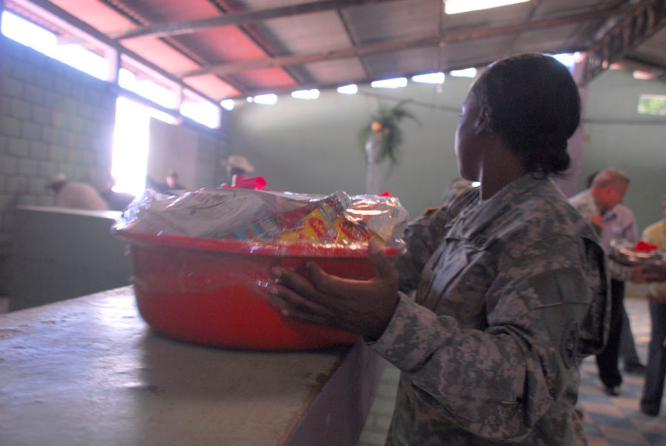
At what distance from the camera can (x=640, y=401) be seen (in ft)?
8.50

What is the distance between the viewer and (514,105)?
0.72m

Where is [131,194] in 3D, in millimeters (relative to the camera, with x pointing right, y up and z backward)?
(-2228, 318, -4934)

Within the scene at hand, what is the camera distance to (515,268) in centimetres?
60

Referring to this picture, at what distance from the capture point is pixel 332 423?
601mm

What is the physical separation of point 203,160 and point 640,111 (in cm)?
734

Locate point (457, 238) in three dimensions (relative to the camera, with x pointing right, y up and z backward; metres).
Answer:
(0.22, -0.03, -0.80)

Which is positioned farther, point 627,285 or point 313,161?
point 313,161

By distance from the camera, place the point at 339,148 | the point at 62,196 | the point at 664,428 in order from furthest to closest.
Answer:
the point at 339,148, the point at 62,196, the point at 664,428

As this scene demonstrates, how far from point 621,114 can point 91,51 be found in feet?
25.7

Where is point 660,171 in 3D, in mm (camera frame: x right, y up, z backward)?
(5316, 836, -7266)

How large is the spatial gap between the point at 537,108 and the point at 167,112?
647cm

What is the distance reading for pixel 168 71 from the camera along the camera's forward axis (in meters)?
6.21

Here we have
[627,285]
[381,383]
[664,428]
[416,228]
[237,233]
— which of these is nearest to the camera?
[237,233]

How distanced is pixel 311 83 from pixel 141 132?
2.87 meters

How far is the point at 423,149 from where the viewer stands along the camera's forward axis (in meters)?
8.05

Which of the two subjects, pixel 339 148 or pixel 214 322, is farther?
pixel 339 148

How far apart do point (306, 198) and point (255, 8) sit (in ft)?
15.1

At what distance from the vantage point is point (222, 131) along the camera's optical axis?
830 centimetres

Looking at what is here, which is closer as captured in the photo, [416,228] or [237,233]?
[237,233]

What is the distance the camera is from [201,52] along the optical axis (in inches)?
228

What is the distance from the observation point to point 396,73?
7.44 m

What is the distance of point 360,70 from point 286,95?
190 centimetres
